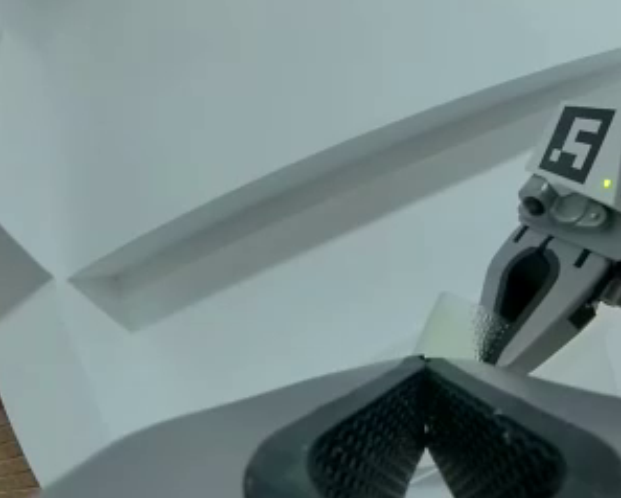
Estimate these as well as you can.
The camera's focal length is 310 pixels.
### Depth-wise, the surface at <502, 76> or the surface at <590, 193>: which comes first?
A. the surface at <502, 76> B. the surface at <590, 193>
B

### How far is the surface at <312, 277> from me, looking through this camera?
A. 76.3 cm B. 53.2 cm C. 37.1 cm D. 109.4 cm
A

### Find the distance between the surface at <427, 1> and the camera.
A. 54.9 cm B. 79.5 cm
A

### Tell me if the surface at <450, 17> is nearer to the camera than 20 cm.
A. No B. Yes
A

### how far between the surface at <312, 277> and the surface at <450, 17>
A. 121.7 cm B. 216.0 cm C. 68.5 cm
C

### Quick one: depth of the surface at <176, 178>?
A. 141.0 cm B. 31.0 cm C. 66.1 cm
C

